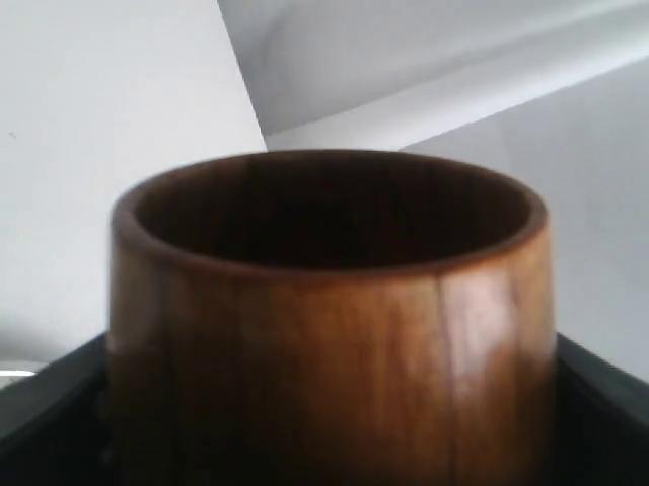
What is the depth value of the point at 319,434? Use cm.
6.3 cm
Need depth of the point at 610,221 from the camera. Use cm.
52.2 cm
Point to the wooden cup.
329,315
